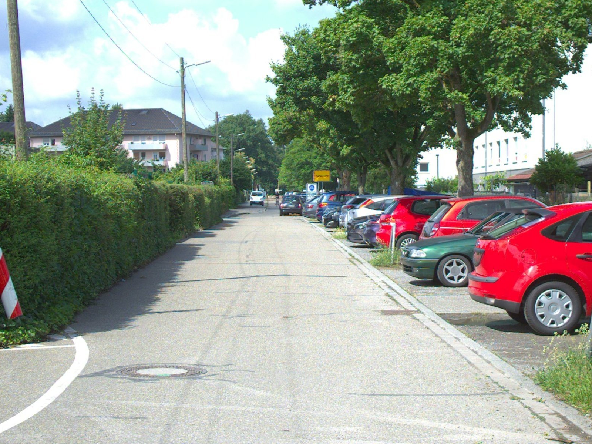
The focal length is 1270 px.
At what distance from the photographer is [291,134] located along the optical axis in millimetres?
70324

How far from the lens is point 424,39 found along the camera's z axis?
24.6m

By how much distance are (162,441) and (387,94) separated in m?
21.8

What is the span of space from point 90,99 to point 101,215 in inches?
378

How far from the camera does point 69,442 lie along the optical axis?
26.0 ft

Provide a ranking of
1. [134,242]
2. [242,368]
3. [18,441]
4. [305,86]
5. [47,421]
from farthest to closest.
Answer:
[305,86], [134,242], [242,368], [47,421], [18,441]

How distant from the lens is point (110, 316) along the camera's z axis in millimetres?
15818

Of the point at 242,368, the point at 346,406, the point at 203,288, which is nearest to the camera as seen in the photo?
the point at 346,406

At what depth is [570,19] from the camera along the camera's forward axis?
79.7ft

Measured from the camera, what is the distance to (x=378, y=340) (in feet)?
44.6

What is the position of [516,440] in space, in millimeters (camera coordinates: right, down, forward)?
(1387, 1366, 7982)

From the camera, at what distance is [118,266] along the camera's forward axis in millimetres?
20507

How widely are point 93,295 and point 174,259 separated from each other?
10957mm

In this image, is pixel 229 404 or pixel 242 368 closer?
pixel 229 404

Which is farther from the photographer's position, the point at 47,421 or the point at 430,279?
the point at 430,279

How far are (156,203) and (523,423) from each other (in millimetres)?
20133

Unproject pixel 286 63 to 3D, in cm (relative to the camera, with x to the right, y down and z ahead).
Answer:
(-33, -549, 4431)

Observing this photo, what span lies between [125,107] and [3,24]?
50.2ft

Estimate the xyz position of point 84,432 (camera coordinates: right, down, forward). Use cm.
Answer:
(-138, 137, 827)

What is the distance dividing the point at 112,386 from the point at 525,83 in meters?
14.6

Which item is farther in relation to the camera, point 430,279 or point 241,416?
point 430,279

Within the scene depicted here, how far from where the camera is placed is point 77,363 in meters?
11.6

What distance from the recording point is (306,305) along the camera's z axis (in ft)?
58.3
